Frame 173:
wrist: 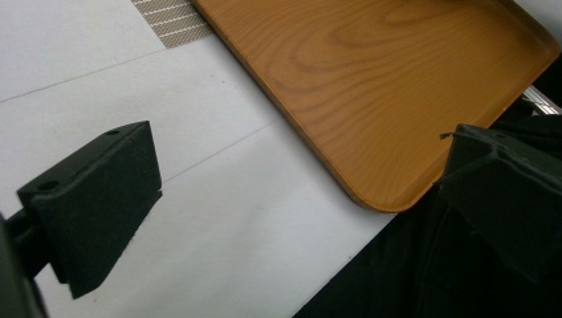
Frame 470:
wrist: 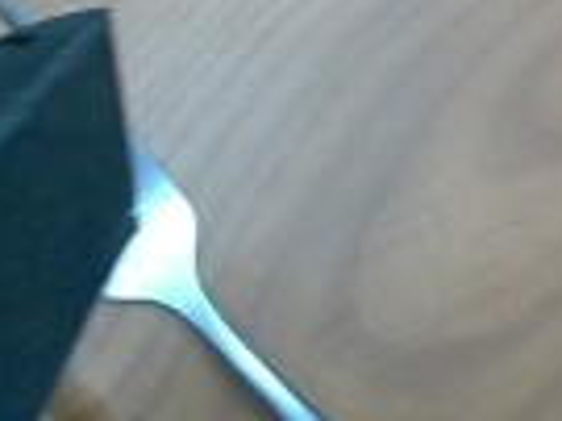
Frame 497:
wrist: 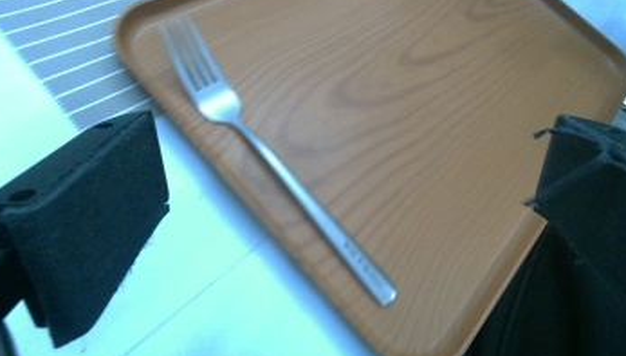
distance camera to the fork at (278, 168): 218 mm.
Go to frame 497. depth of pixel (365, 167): 237 mm.
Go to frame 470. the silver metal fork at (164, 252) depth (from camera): 165 mm.
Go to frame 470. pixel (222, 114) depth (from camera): 171 mm.
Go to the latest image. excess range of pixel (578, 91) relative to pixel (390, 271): 116 mm.
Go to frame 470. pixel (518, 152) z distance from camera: 172 mm.
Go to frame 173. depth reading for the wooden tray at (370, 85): 251 mm.
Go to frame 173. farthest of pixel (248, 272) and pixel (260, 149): Pixel (260, 149).
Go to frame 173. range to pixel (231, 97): 213 mm.
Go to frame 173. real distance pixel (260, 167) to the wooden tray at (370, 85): 129 mm.
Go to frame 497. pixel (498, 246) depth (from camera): 238 mm.
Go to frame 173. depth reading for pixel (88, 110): 179 mm.
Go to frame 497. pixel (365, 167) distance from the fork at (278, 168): 54 mm.
